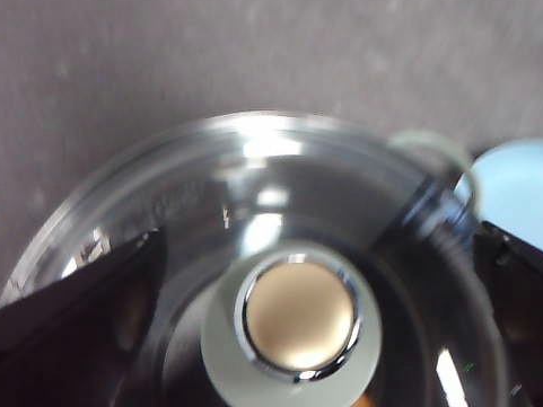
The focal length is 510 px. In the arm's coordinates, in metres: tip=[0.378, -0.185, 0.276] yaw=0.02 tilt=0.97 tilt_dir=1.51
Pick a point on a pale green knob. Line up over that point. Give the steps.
Pale green knob: pixel (297, 323)
Going straight down, the gripper lands at: (302, 336)
Offset right in the image ~ -0.002 m
Offset up in the image ~ 0.004 m
Image right, in the arm's axes = (cos(yaw), sin(yaw)) = (cos(0.02), sin(0.02)) = (1.000, 0.020)
Image up, in the arm's axes = (-sin(yaw), cos(yaw)) = (-0.020, 1.000)
Move = offset right * image right + offset up * image up = -0.002 * (1.000, 0.020) + 0.004 * (-0.020, 1.000) = (-0.002, 0.004) m
Goal = tip + move = (0.378, -0.185) + (-0.002, 0.004) = (0.376, -0.181) m
Length of the move = sqrt((-0.002)**2 + 0.004**2) = 0.004 m
Lined up already (within 0.02 m)? 0.004 < 0.02, so yes
